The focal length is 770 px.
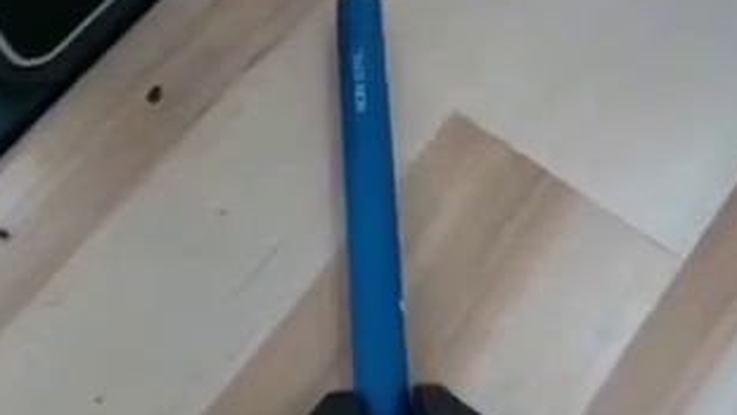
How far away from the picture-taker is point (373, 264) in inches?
3.83

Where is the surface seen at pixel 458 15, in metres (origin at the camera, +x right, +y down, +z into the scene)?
(0.012, -0.027, 0.113)

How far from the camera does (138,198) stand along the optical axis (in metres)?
0.101

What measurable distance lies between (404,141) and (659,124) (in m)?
0.035

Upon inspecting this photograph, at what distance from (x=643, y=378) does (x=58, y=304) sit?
0.244 ft

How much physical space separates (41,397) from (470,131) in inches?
2.59

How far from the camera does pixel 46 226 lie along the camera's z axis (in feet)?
0.324

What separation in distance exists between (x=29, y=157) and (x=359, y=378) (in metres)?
0.053

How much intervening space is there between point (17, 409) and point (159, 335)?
0.020 metres

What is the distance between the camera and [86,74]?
10.7 centimetres

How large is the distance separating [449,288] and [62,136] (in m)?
0.056

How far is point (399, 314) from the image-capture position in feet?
0.316

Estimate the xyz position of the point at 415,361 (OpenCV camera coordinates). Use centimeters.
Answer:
(0.6, 1.9, 9.6)

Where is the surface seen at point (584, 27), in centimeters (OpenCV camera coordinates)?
(3.0, -2.5, 11.4)

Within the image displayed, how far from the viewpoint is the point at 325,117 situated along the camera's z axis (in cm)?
10.7

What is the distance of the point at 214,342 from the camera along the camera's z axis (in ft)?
0.312

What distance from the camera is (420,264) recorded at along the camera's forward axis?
0.330ft

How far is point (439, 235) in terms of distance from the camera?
10.2 cm
